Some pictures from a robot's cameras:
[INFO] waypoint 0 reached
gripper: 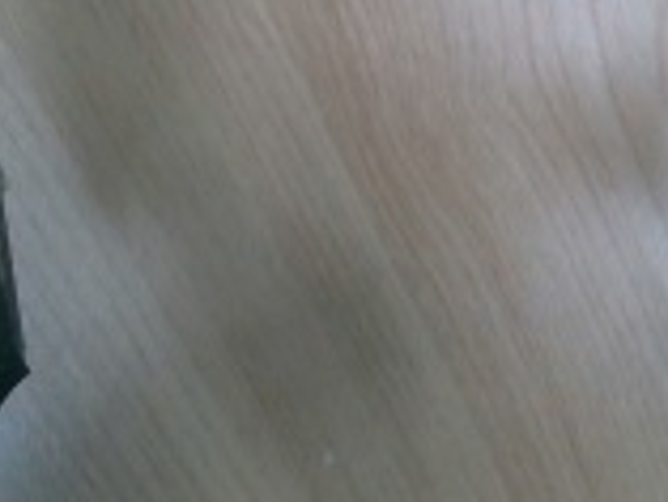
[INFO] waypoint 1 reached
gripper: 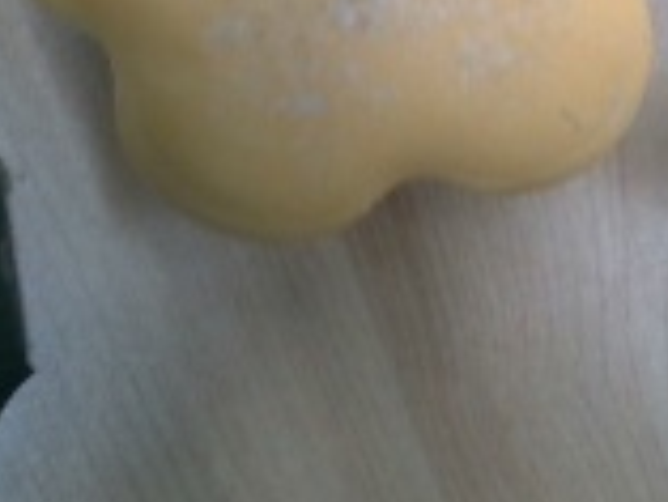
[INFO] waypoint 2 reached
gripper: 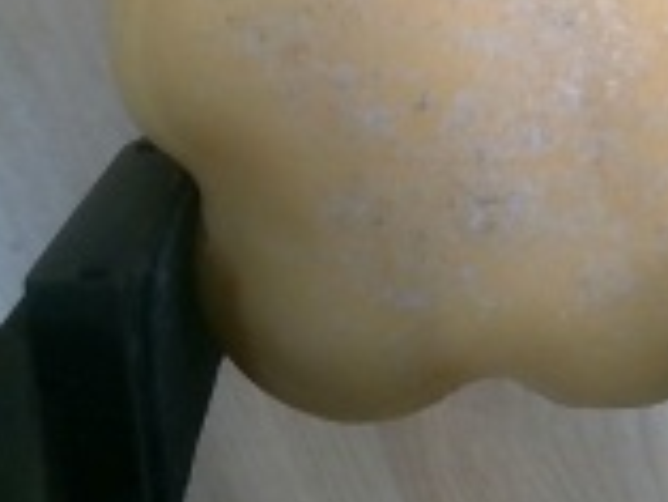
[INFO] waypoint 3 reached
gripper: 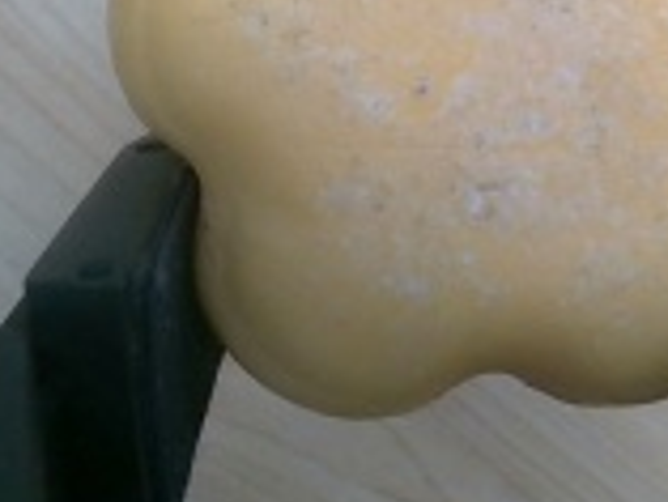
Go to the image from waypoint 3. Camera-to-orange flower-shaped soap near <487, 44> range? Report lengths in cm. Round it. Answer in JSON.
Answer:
{"answer_cm": 7}
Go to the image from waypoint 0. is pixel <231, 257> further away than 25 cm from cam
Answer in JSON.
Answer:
{"answer": false}
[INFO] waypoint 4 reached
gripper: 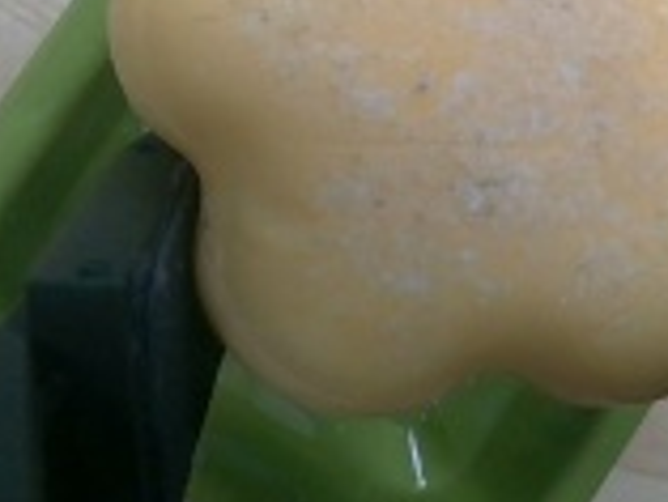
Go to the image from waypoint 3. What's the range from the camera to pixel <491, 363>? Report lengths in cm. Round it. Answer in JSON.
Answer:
{"answer_cm": 8}
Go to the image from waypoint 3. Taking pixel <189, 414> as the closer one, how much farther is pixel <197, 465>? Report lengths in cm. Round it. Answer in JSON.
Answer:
{"answer_cm": 8}
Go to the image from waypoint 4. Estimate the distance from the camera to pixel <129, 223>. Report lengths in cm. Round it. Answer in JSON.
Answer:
{"answer_cm": 8}
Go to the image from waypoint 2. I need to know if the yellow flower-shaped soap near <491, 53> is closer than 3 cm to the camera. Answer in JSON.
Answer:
{"answer": false}
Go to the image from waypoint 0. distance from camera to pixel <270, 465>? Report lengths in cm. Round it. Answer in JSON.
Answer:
{"answer_cm": 13}
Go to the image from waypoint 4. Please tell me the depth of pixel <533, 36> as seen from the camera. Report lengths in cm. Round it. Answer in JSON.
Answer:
{"answer_cm": 7}
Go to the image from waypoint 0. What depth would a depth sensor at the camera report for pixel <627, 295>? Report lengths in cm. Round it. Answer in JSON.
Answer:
{"answer_cm": 13}
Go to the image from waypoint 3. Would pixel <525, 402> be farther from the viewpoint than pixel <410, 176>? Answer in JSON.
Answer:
{"answer": true}
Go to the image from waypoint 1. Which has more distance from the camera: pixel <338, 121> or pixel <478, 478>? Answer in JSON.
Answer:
{"answer": "pixel <478, 478>"}
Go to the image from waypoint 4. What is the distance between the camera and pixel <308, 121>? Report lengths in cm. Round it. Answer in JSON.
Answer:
{"answer_cm": 7}
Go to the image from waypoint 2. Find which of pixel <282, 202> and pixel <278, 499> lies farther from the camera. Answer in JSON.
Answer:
{"answer": "pixel <278, 499>"}
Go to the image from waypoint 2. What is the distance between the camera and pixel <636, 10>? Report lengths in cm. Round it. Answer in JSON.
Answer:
{"answer_cm": 7}
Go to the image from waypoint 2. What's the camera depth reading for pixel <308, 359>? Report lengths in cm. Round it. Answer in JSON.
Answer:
{"answer_cm": 8}
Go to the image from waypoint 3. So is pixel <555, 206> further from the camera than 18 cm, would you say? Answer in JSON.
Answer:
{"answer": false}
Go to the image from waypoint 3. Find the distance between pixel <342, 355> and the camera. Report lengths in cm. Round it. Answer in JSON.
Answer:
{"answer_cm": 8}
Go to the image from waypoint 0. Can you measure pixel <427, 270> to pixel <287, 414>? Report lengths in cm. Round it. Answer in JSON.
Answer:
{"answer_cm": 3}
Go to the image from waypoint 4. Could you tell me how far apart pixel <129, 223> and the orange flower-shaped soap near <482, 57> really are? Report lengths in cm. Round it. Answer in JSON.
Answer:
{"answer_cm": 3}
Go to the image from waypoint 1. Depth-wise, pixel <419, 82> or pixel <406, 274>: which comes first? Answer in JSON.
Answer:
{"answer": "pixel <419, 82>"}
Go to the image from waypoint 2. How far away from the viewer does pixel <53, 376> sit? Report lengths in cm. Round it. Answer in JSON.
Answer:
{"answer_cm": 7}
